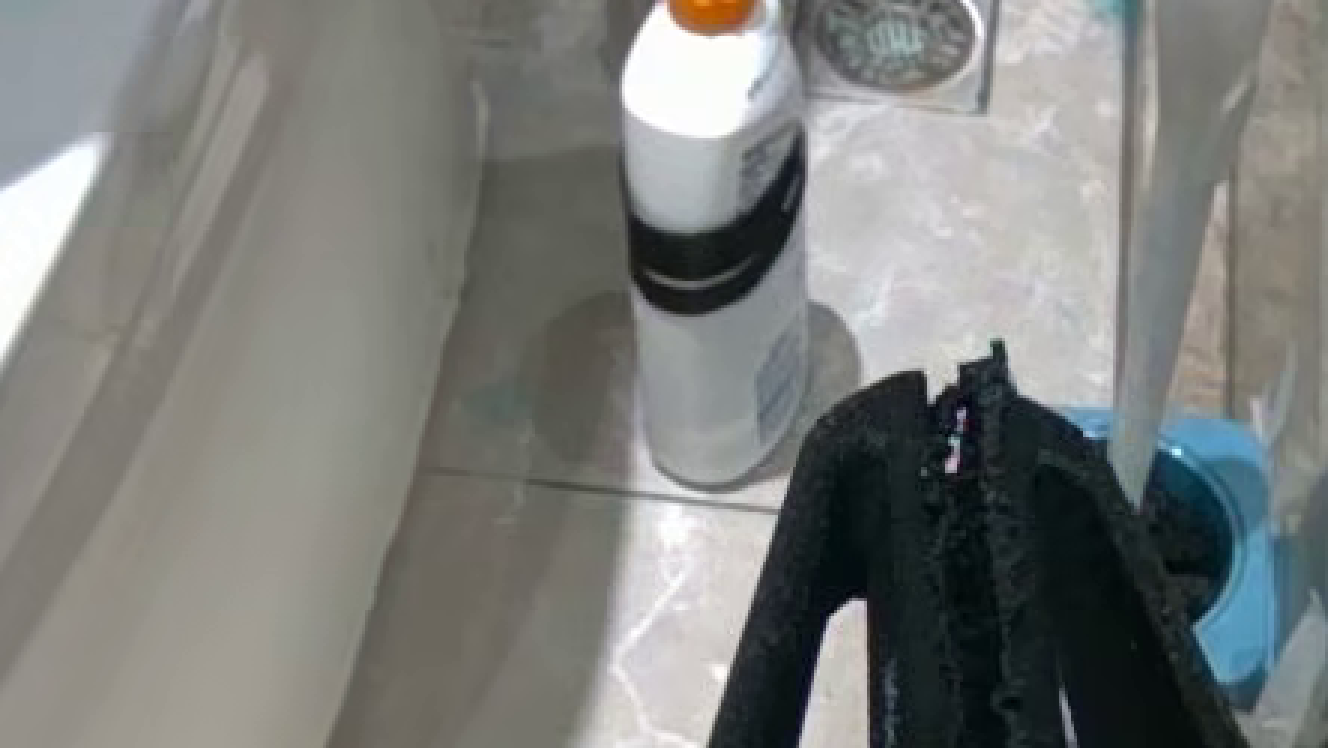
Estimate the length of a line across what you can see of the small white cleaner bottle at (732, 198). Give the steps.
Physical size ≈ 6.7 cm
Opposite edges: (626, 202), (803, 197)
Size in pixels = √((803 - 626)² + (202 - 197)²) = 177 px
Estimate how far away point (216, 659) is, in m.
0.671
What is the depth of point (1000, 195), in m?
0.921
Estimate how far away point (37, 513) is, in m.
0.414
